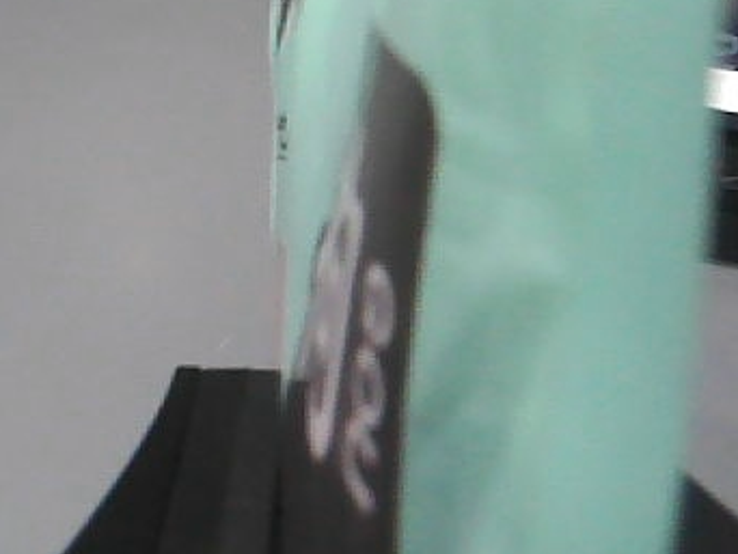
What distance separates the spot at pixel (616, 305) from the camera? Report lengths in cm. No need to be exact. 6 centimeters, roughly.
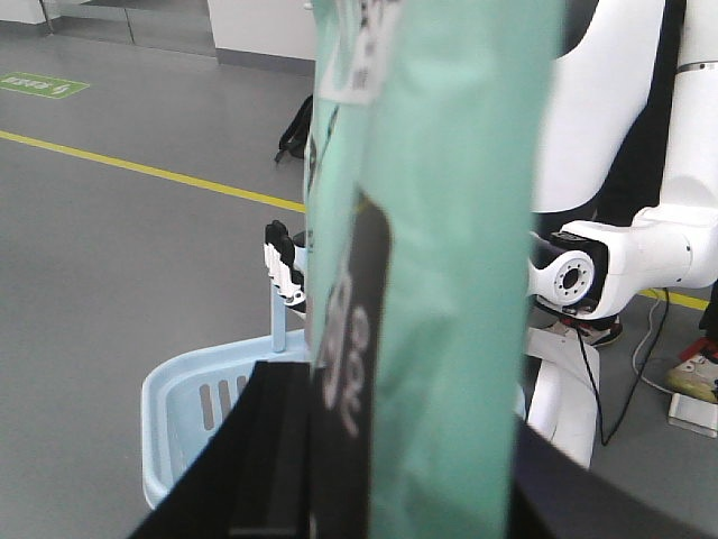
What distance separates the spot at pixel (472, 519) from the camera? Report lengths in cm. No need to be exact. 7 centimeters, roughly.
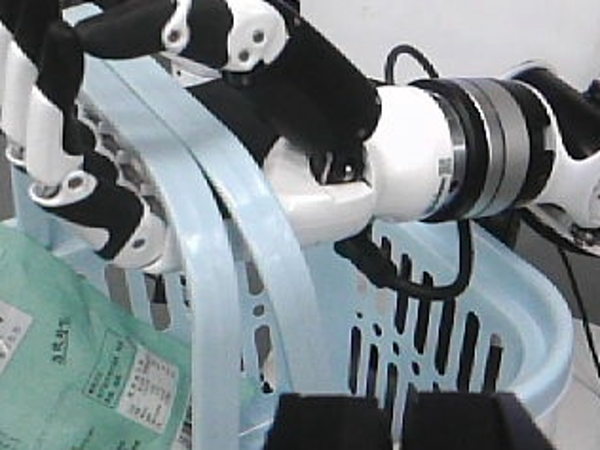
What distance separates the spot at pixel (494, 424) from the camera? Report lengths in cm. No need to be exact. 11 centimeters, roughly.
